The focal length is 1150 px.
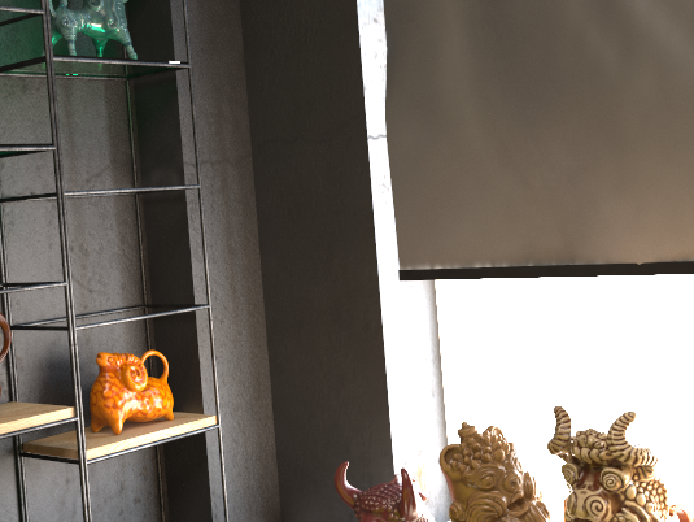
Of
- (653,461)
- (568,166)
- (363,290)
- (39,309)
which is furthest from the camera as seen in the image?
(363,290)

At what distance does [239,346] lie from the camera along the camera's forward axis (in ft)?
11.2

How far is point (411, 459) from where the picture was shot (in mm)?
3336

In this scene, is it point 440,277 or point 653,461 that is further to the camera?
point 440,277

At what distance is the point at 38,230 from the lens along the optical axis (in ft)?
10.0

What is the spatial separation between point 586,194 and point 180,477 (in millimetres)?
1436

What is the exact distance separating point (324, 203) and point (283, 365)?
20.6 inches

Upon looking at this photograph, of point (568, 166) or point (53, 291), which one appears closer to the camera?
point (568, 166)

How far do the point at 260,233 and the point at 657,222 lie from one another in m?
1.24

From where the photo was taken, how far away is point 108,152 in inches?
128

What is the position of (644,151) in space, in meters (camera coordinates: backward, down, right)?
(-2.72, -0.25, 0.68)

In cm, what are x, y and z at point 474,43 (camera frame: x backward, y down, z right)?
(-300, -56, 33)

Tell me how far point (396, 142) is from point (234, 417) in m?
0.94

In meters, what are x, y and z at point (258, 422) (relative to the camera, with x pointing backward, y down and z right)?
(-3.47, 0.49, -0.27)

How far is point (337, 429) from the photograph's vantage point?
3375 mm

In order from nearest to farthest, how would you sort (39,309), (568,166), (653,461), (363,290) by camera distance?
(653,461), (568,166), (39,309), (363,290)

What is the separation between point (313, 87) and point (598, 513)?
1.61m

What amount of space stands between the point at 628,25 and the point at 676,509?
110cm

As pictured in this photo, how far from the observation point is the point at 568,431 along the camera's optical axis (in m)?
2.22

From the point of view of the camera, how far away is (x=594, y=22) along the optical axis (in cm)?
277

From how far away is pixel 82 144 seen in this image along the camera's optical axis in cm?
319

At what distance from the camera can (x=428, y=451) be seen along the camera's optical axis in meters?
3.41

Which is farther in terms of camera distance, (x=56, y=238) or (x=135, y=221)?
(x=135, y=221)
